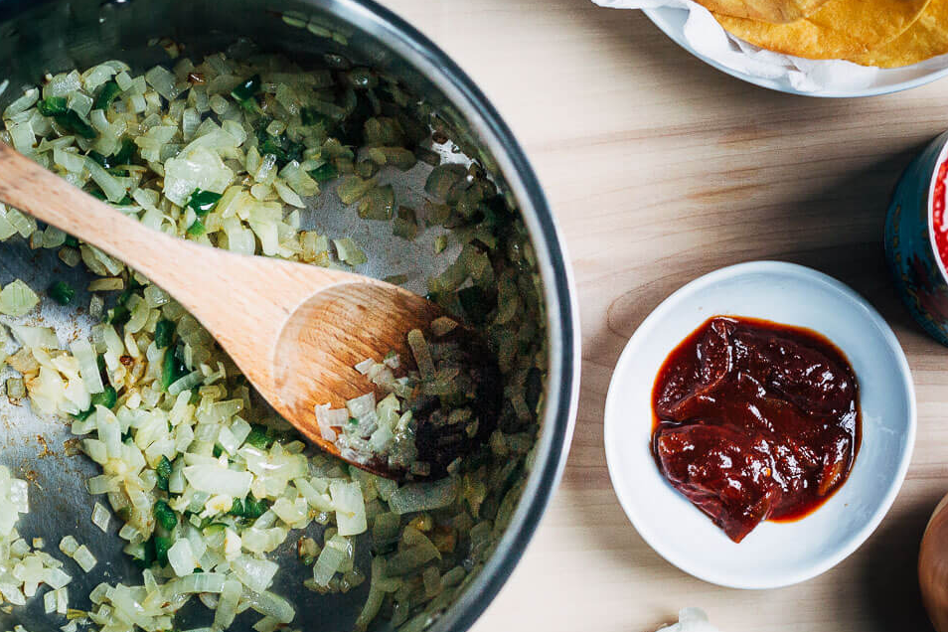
Operator: Determine whether the surface at (194, 275) is positioned at a distance of less than 20 centimeters from the camera. Reply YES or NO.
Robot: NO
Operator: How far does the small white dish near (768, 539) lie from the point of view of this shot?
Robot: 43.4 centimeters
Operator: Estimate the distance between the camera and the surface at (858, 339).
Robot: 43.7 centimeters
Operator: Would you say the surface at (237, 614) lies more than 20 centimeters from where the camera is? Reply YES or NO.
Robot: YES
Operator: please estimate depth for the surface at (791, 614)
Robot: 44.9 centimeters
